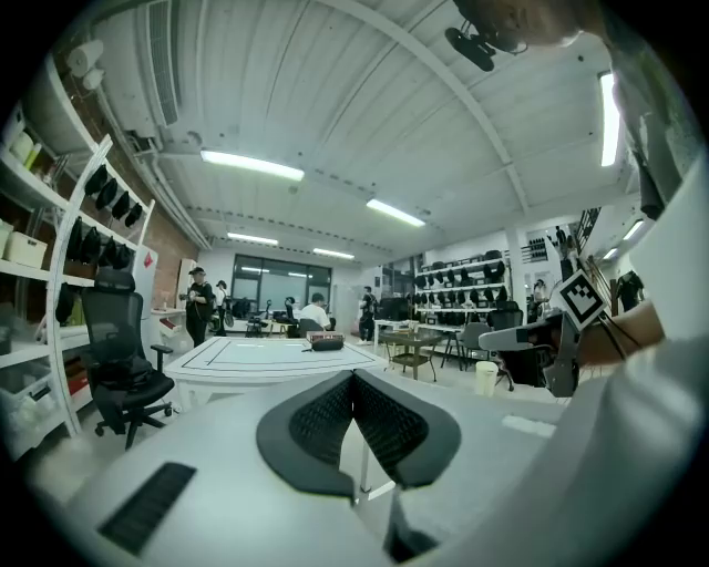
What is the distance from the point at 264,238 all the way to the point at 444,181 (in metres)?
3.956

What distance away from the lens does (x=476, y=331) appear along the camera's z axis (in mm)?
2148

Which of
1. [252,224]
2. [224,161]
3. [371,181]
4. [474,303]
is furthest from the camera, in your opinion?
[252,224]

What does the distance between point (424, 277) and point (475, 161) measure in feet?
8.294

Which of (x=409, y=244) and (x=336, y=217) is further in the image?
(x=409, y=244)

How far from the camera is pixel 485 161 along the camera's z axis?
1.554 meters

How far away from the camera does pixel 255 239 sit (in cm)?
364.6

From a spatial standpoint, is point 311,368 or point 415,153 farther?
point 415,153

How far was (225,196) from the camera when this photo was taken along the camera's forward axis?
2508mm

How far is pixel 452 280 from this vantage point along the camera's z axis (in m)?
3.110

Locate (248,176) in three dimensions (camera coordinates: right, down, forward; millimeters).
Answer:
(-1660, -1703, 2106)

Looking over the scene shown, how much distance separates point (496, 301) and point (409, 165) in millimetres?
2528

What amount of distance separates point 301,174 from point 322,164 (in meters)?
0.492

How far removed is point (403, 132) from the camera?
144.3cm

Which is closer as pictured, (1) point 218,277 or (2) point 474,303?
(2) point 474,303

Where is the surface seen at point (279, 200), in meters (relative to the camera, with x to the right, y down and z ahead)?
(-1.422, -1.600, 2.849)

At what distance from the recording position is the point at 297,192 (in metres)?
2.616

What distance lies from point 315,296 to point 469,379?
274.2 centimetres

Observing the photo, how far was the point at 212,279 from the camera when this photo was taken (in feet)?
13.241

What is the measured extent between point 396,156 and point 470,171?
3.589 feet

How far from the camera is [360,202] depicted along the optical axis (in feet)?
9.478

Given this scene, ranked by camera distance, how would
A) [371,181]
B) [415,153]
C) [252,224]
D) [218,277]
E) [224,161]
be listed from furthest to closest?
[218,277], [252,224], [371,181], [415,153], [224,161]

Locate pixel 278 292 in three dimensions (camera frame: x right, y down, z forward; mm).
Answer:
(-2312, 264, 4856)
